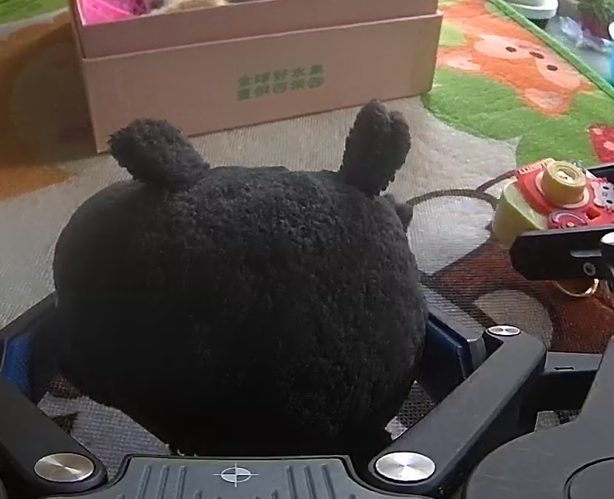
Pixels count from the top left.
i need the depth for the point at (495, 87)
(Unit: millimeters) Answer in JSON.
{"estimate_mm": 350}
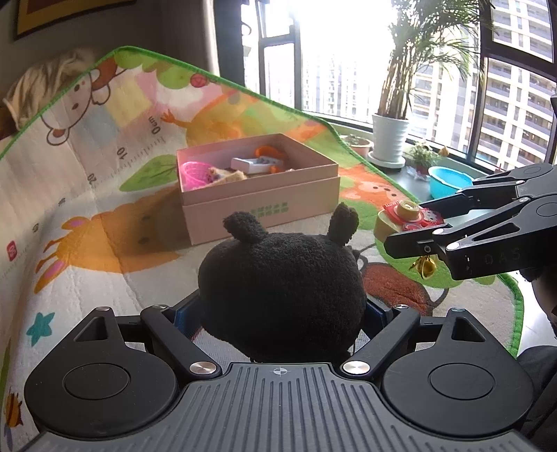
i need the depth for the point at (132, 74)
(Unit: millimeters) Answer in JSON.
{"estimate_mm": 471}
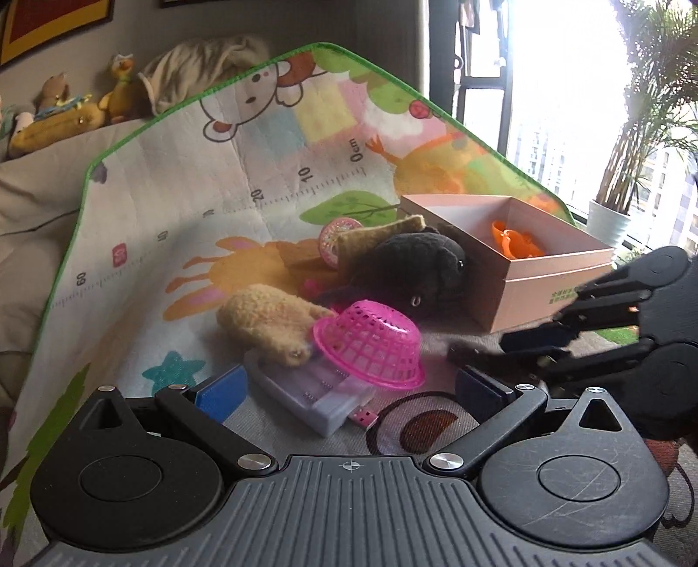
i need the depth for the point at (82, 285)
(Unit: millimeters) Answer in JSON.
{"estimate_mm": 473}
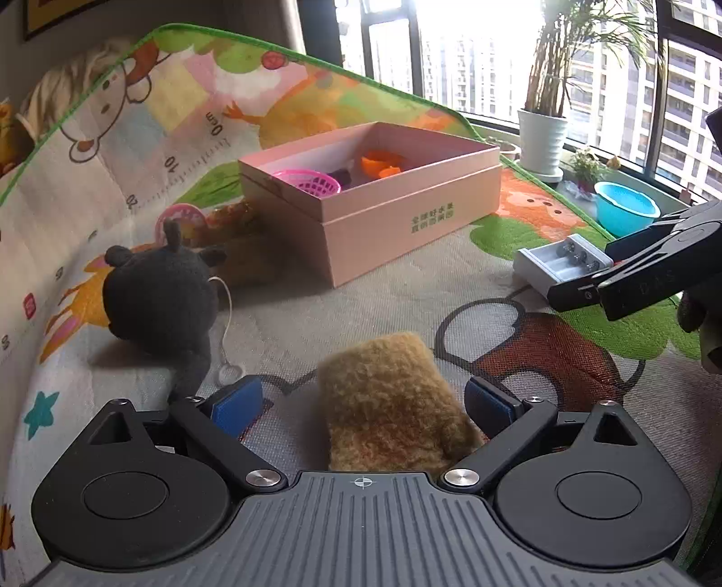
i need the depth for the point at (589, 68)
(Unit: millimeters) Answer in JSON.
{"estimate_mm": 1358}
